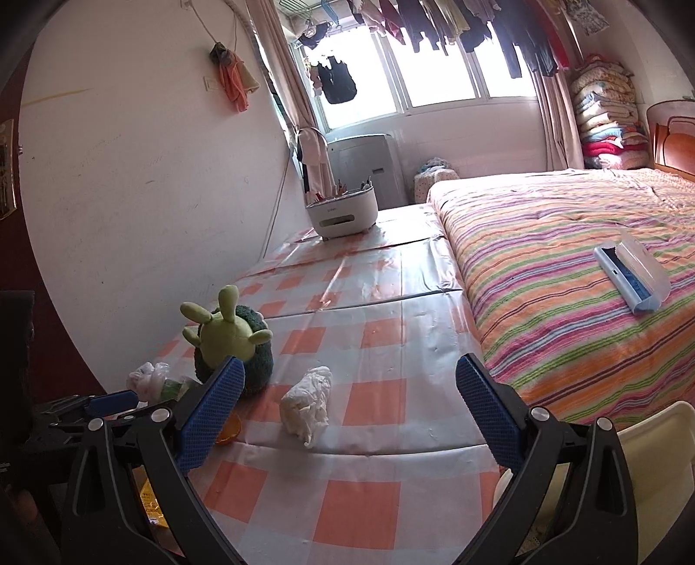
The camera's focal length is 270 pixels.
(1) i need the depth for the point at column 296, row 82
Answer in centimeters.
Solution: ~136.2 centimeters
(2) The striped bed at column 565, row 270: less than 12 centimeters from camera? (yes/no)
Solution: no
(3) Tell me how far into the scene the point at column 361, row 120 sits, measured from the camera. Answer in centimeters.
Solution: ~230.3 centimeters
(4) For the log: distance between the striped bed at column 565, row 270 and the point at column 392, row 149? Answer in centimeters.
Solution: ~197.9 centimeters
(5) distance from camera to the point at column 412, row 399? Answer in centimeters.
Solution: ~22.3 centimeters
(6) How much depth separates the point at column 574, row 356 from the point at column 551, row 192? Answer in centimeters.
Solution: ~47.5 centimeters
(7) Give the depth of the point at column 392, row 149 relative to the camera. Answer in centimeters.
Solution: ~195.6 centimeters
